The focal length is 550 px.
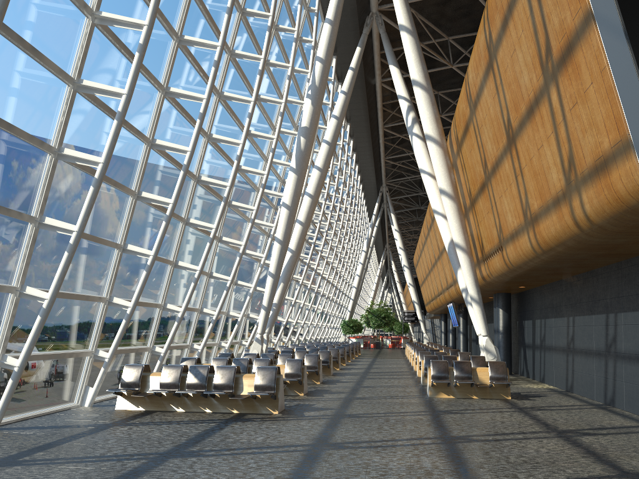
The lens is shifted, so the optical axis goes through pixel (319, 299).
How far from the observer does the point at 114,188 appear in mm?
10547

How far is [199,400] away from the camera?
10.6 metres

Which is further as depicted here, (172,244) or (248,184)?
(248,184)

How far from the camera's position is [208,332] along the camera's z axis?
647 inches

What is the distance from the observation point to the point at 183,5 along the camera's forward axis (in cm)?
1131

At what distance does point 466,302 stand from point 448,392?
6330 millimetres

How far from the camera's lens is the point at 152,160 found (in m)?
11.7

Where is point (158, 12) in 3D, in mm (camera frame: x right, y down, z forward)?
(-3029, -5401, 10370)

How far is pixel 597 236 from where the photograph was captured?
856 cm

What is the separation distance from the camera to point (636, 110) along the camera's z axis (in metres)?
6.34

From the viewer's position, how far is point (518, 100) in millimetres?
9786

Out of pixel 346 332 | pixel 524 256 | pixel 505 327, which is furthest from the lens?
pixel 346 332

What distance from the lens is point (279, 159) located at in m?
21.1

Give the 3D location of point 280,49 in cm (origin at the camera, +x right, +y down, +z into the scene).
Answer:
(-127, -815, 1796)

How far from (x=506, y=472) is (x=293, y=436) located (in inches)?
125

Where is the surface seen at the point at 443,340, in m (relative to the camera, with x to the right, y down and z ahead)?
(10.01, 3.35, 44.23)

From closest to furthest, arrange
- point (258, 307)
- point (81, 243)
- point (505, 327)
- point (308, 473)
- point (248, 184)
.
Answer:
1. point (308, 473)
2. point (81, 243)
3. point (248, 184)
4. point (505, 327)
5. point (258, 307)

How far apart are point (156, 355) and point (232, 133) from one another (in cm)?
659

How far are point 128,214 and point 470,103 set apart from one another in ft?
27.4

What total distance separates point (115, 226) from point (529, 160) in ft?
26.2

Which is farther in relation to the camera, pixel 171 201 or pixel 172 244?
pixel 172 244

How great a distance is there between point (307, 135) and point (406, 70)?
18.3 metres

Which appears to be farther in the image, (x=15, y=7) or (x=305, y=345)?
(x=305, y=345)
